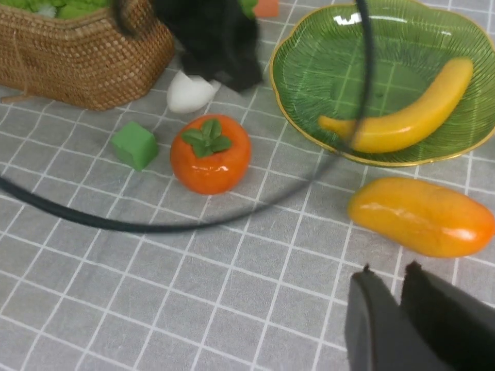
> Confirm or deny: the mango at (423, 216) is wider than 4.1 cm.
yes
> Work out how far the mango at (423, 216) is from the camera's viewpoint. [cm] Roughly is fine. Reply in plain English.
In this image, the depth of the mango at (423, 216) is roughly 40 cm.
